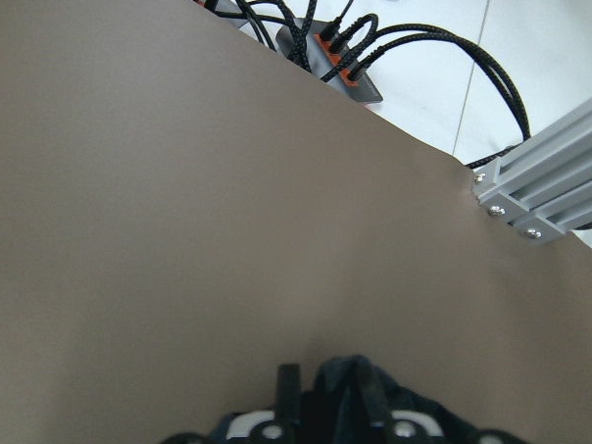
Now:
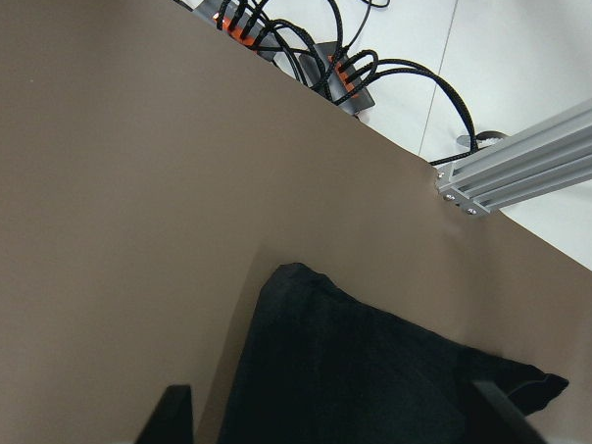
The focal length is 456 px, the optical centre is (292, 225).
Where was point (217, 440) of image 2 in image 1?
out of view
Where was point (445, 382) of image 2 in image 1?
out of view
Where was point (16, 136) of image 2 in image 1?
out of view
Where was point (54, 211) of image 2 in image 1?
out of view
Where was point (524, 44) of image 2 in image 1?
[579, 50]
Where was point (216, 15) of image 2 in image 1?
out of view
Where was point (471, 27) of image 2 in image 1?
[510, 27]
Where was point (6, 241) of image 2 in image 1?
out of view
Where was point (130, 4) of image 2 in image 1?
out of view
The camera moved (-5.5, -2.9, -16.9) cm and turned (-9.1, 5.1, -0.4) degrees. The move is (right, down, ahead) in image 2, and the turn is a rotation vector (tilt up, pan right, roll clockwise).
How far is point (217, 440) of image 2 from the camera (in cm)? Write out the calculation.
In image 1: out of view, so can't triangulate
Depth by eye ≈ 33.0 cm
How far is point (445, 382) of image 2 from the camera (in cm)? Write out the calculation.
In image 1: out of view, so can't triangulate
Depth by eye ≈ 42.6 cm
